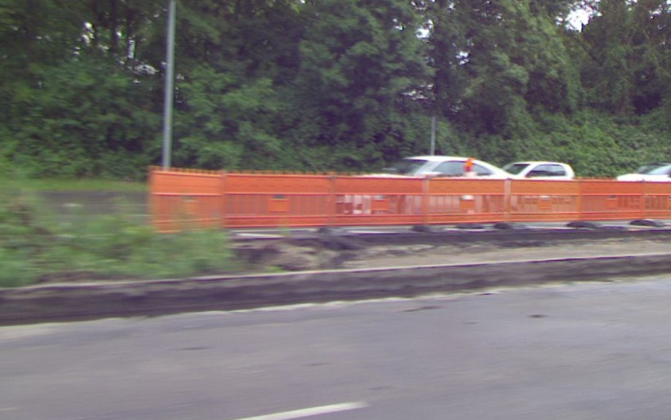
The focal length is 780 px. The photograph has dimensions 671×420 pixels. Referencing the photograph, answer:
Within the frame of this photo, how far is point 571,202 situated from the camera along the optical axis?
701 inches

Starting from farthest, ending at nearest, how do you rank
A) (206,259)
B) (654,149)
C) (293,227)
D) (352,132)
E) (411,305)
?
(654,149)
(352,132)
(293,227)
(206,259)
(411,305)

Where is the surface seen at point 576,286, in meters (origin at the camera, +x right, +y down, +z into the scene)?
(3.09, 0.94, 9.91)

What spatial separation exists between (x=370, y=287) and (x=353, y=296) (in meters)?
0.45

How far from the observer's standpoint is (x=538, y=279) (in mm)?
10523

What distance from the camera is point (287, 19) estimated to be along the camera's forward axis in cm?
3616

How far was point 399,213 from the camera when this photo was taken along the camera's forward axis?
50.9ft

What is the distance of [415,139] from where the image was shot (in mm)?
30579

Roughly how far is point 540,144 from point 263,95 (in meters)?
13.3

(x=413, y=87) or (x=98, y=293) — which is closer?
(x=98, y=293)

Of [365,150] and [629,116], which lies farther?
[629,116]

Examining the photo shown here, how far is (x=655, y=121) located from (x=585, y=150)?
7.34 metres

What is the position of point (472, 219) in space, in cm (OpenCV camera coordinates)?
(297, 20, 1668)

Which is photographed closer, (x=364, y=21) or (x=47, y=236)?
(x=47, y=236)

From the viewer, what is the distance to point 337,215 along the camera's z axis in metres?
14.9

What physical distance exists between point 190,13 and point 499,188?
1530 cm

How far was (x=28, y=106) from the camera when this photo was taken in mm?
26477

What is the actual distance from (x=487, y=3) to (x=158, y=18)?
15954 millimetres

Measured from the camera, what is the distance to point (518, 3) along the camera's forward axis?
32.3m

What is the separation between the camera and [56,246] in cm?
894

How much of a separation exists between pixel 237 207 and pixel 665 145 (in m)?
29.8

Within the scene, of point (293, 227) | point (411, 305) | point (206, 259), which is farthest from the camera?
point (293, 227)

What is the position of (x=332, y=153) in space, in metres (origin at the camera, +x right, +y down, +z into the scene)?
(-0.10, -2.05, 29.68)
